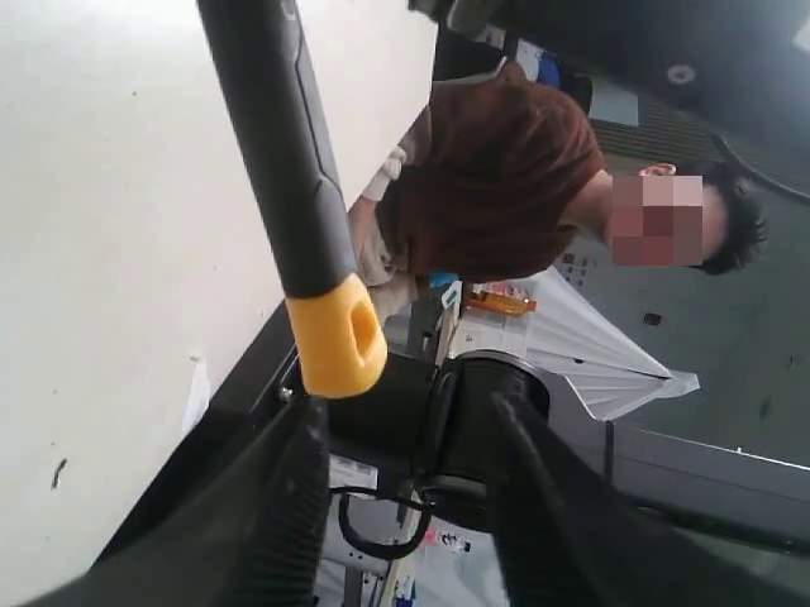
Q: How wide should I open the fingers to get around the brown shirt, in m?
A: around 0.273 m
